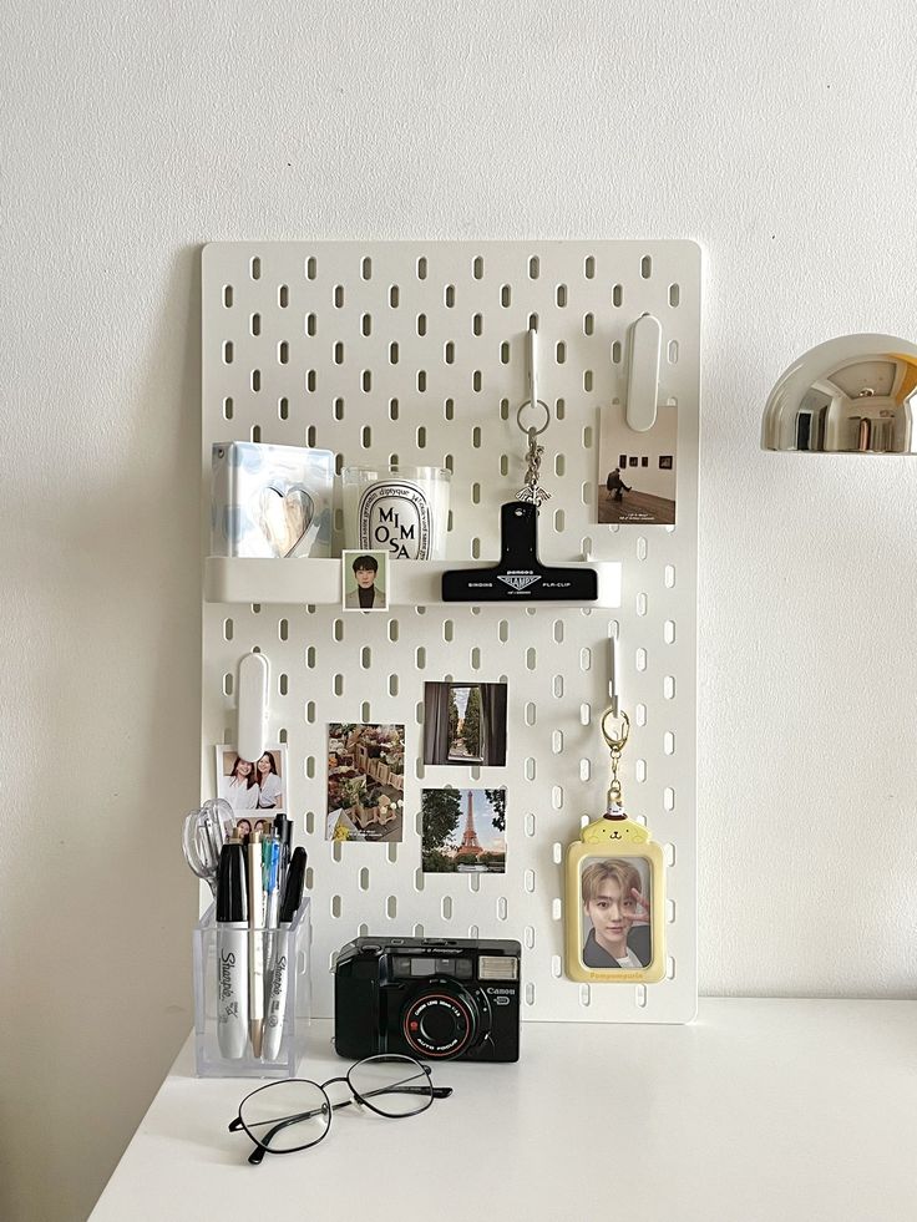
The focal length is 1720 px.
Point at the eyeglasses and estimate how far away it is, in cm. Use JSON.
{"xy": [314, 1110], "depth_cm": 107.8}
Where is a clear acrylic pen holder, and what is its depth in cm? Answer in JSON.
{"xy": [292, 1008], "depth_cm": 112.4}
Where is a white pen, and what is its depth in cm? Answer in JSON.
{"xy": [256, 944], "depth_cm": 112.4}
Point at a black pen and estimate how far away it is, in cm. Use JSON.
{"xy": [284, 956], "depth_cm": 111.9}
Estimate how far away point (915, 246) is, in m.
1.240
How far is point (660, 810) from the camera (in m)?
1.231
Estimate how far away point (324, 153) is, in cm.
124.5
